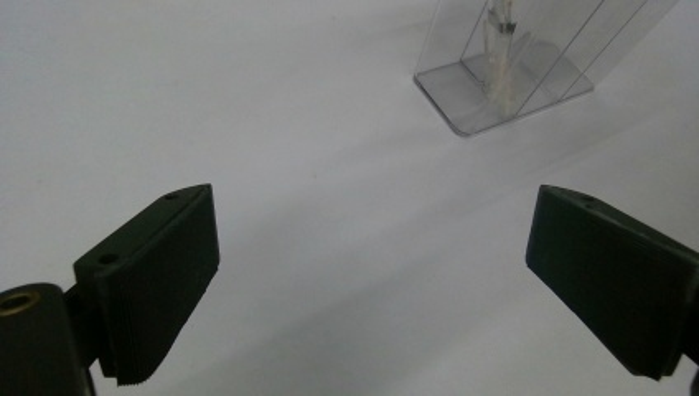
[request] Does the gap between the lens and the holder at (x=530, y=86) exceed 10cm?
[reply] yes
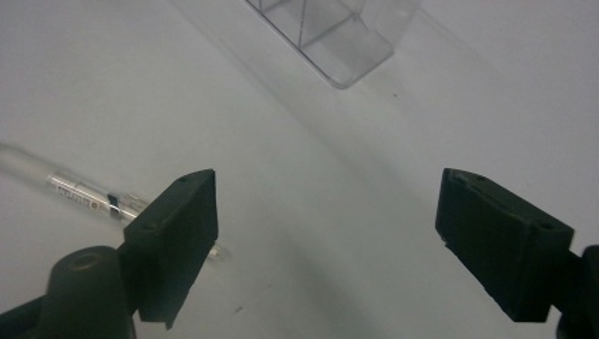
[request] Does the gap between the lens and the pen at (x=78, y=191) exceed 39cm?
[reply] no
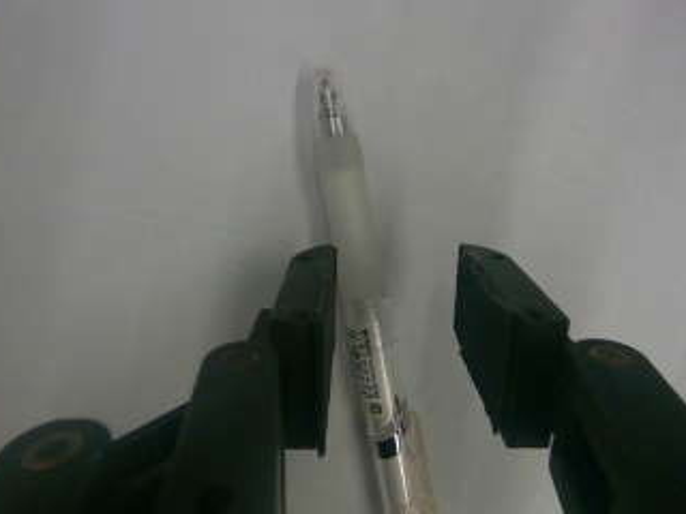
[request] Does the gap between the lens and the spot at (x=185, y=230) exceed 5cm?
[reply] yes
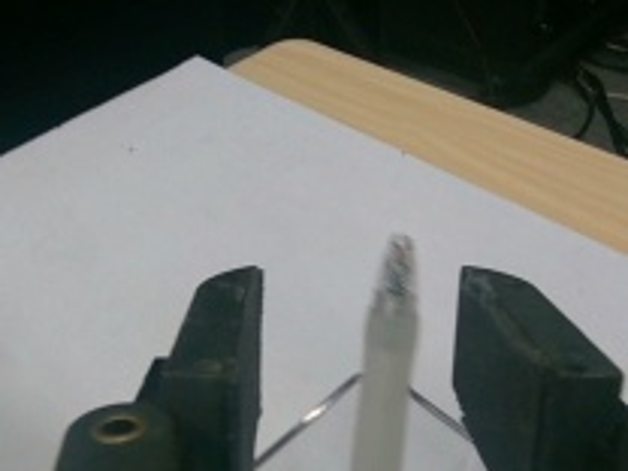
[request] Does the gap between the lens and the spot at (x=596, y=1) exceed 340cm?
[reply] no
